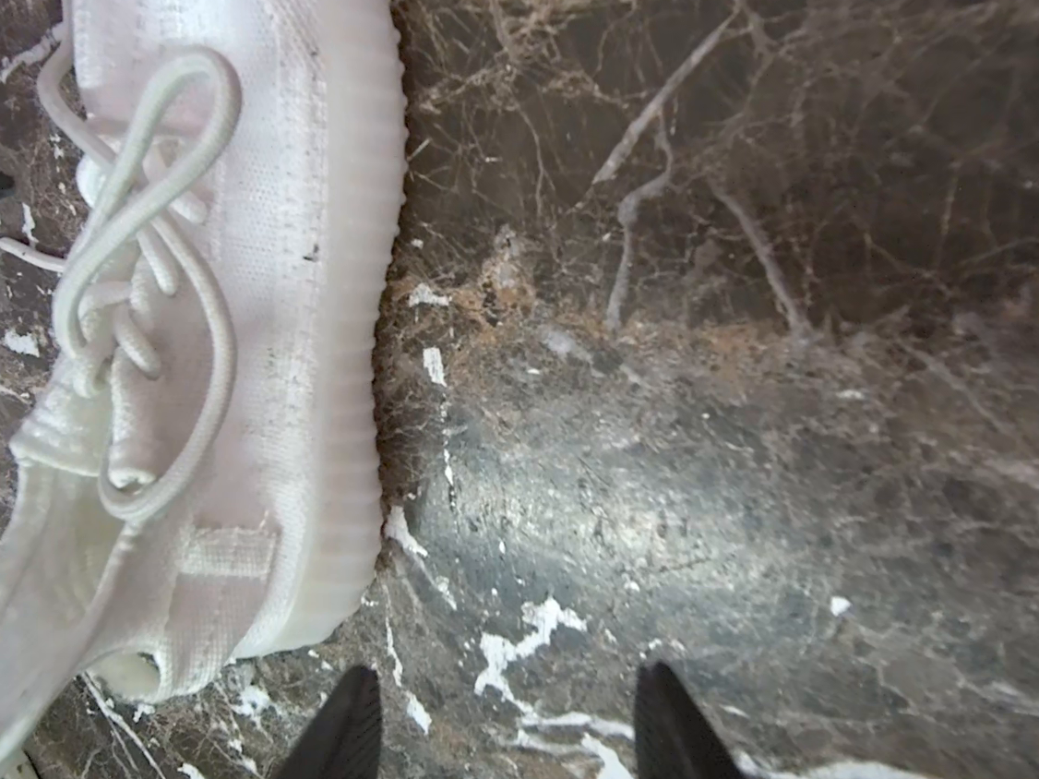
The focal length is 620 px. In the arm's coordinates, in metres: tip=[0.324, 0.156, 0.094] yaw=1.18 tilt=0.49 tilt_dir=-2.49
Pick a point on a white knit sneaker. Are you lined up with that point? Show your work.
White knit sneaker: pixel (191, 538)
Where the gripper would land: (629, 477)
Offset right in the image ≈ -0.099 m
Offset up in the image ≈ -0.011 m
Image right, in the arm's axes = (cos(yaw), sin(yaw)) = (cos(1.18), sin(1.18)) = (0.381, 0.925)
Image up, in the arm's axes = (-sin(yaw), cos(yaw)) = (-0.925, 0.381)
Move = offset right × image right + offset up × image up = -0.099 × (0.381, 0.925) + (-0.011) × (-0.925, 0.381) = (-0.028, -0.096) m
Goal = tip + move = (0.324, 0.156) + (-0.028, -0.096) = (0.296, 0.060) m
Length of the move = √((-0.028)² + (-0.096)²) = 0.100 m
Lined up (within 0.02 m)? 0.100 ≥ 0.02, so no
